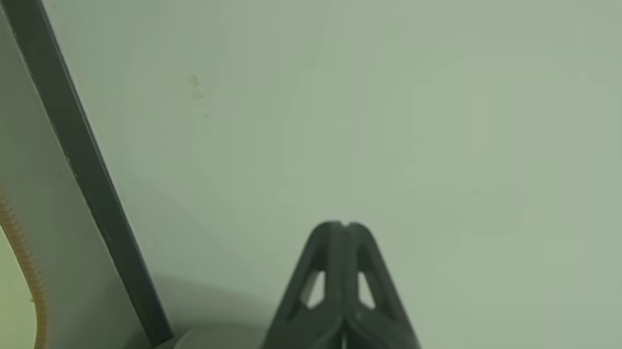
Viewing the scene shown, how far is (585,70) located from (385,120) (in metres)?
0.223

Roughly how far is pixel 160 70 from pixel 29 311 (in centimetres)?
30.9

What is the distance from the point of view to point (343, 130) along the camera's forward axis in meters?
0.642

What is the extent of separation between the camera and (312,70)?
61.5cm

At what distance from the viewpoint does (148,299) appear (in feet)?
2.613

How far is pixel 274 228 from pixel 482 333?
13.23 inches

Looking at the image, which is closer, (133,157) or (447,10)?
(447,10)

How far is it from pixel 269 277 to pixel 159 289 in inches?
6.77

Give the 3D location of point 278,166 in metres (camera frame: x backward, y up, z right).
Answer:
(-0.672, 0.009, -0.039)

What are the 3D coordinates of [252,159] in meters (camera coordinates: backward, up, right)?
(-0.673, 0.017, -0.072)

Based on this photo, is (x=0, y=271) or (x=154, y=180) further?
(x=154, y=180)

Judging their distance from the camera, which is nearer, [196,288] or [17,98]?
[17,98]

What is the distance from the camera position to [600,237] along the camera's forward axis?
0.655 m

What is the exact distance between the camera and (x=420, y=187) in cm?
66.0

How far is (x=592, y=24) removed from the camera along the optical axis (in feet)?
1.818

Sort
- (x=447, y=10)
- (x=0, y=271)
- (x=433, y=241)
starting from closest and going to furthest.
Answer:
(x=0, y=271), (x=447, y=10), (x=433, y=241)

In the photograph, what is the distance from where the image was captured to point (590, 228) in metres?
0.652

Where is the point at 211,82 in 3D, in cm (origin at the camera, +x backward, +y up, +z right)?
(-63.7, 10.6, -11.5)

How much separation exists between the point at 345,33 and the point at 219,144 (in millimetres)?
205

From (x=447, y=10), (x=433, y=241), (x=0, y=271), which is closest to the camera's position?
(x=0, y=271)

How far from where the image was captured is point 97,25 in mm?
624

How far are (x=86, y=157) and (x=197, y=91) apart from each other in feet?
0.594

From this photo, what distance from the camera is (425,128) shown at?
627mm
